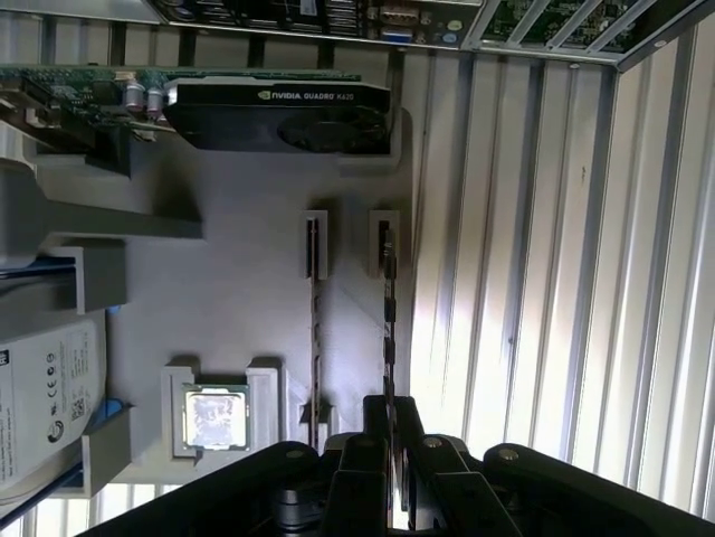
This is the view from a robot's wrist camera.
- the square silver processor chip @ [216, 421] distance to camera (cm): 24
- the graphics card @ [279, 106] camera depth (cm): 17
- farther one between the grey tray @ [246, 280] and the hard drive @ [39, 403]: grey tray
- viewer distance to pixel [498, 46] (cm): 23
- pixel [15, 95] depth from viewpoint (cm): 17
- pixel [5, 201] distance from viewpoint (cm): 11
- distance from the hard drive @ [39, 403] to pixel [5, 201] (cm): 13
